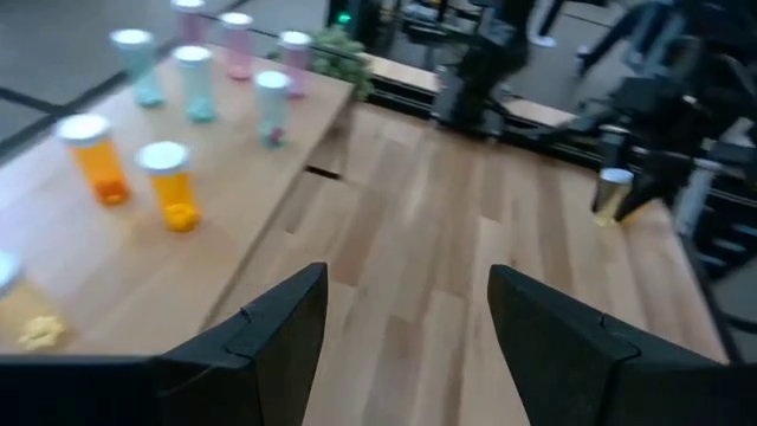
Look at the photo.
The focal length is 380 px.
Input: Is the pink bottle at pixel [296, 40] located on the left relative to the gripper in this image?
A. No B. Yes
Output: B
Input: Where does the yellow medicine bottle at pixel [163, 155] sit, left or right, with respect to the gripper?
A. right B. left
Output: B
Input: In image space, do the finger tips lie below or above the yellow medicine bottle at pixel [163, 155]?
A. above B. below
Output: B
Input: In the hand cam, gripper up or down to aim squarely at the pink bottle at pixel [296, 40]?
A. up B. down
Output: A
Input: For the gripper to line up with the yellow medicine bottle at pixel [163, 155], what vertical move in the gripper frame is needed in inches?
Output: Up by 0.4 in.
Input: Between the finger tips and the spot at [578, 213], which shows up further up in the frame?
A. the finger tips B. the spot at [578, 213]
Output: B
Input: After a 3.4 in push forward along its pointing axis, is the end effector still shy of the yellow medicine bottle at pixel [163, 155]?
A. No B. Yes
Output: B
